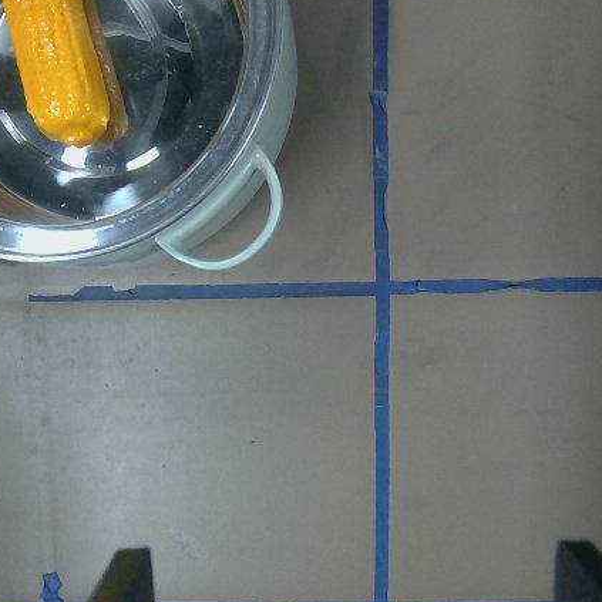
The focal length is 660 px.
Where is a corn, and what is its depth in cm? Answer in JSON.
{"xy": [67, 101], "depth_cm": 36.6}
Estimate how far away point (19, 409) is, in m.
0.477
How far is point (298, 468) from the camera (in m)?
0.479
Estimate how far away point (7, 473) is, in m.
0.483
